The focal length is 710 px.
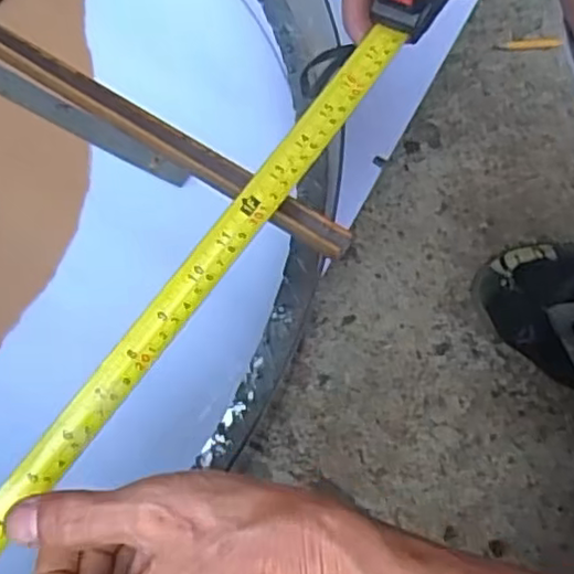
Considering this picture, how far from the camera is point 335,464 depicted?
0.572 m

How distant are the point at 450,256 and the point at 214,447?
0.280m

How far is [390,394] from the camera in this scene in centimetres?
59.3

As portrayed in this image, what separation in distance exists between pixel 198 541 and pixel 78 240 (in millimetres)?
386

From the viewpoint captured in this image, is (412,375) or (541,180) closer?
(412,375)

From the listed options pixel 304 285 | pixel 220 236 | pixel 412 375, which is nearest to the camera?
pixel 220 236

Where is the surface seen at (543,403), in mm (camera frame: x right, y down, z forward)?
(205, 92, 599)

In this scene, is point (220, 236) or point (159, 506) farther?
point (220, 236)

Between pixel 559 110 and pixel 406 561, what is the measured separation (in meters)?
0.538

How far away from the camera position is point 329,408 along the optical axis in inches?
23.06

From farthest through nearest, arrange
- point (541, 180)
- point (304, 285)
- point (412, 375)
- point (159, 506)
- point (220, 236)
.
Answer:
1. point (541, 180)
2. point (412, 375)
3. point (304, 285)
4. point (220, 236)
5. point (159, 506)

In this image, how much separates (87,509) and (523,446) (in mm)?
397

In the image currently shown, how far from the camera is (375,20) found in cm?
43.5

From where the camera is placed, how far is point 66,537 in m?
0.292

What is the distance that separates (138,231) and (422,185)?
0.861 ft

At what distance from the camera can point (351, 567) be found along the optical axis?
0.962 feet

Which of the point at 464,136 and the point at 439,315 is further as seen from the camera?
the point at 464,136

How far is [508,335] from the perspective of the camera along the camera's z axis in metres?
0.592

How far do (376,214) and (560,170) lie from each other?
182 mm

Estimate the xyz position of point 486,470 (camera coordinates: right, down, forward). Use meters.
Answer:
(0.152, 0.140, 0.577)

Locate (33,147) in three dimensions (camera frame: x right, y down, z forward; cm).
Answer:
(-23.7, -13.1, 64.5)

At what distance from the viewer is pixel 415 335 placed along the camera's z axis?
612 mm

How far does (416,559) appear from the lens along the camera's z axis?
0.297 metres
